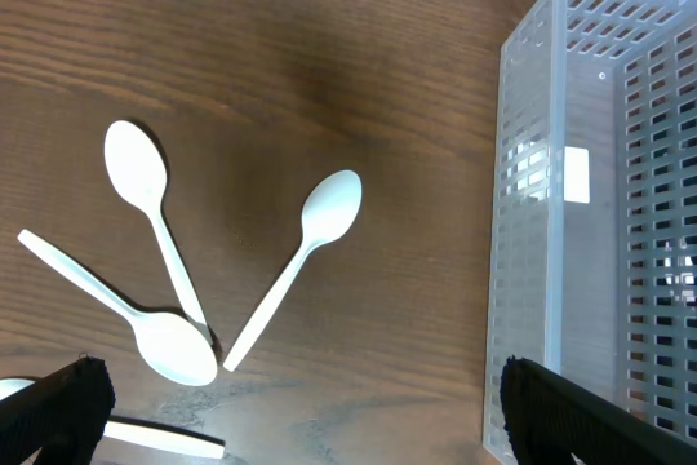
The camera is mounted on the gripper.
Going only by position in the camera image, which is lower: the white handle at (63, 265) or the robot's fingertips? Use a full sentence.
In the camera image, the robot's fingertips appear lower than the white handle at (63, 265).
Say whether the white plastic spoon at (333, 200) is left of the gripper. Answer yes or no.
no
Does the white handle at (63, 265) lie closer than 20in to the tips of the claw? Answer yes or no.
yes
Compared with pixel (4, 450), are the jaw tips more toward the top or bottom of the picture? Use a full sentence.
The jaw tips are closer to the top edge than pixel (4, 450).
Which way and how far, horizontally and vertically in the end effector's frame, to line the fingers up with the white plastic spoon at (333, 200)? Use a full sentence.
To line the gripper up with the white plastic spoon at (333, 200) in its own frame, it should move 0.9in to the right and 1.7in down.
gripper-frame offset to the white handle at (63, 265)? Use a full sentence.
Using the gripper's own axes, the move from the fingertips to the white handle at (63, 265) is 6.5in to the left, 3.0in down and 7.1in forward.
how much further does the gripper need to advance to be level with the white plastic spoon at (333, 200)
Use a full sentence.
The axial distance from the jaws to the white plastic spoon at (333, 200) is 8.7in.
